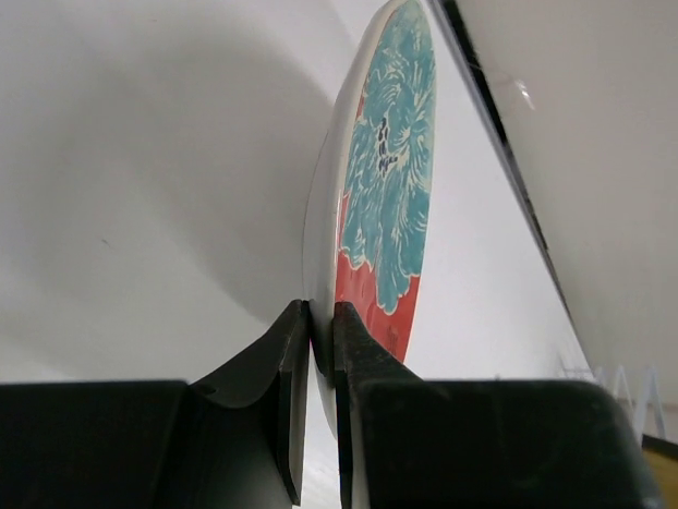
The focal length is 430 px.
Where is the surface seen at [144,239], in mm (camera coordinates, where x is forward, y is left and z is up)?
(205, 94, 7)

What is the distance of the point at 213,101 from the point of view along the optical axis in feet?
0.752

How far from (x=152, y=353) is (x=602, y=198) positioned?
0.557m

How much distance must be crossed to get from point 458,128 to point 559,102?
135 mm

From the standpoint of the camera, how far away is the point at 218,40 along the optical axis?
9.14 inches

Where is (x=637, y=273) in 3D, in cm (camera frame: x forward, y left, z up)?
(61.7, -43.6, -2.7)

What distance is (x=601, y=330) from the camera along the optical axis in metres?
0.763

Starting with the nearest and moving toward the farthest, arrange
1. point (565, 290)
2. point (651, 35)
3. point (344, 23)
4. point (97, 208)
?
point (97, 208) < point (344, 23) < point (651, 35) < point (565, 290)

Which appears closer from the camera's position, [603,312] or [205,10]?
[205,10]

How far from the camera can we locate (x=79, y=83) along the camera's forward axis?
0.607 feet

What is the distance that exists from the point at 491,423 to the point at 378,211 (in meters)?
0.185

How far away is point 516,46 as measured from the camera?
1.437ft

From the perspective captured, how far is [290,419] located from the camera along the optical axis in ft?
0.248

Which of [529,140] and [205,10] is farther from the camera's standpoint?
[529,140]

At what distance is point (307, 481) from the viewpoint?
0.278 meters

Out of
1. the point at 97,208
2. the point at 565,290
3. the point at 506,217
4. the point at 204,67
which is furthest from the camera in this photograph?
the point at 565,290

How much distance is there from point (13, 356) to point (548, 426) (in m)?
0.200

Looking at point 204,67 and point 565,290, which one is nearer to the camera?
point 204,67

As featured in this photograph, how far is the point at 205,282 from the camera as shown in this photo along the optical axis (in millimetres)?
227

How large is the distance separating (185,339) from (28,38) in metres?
0.147

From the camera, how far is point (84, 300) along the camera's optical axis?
0.608 ft

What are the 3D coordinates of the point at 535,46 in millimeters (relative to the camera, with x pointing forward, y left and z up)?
(430, -199, 211)

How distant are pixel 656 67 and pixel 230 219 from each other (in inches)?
16.76
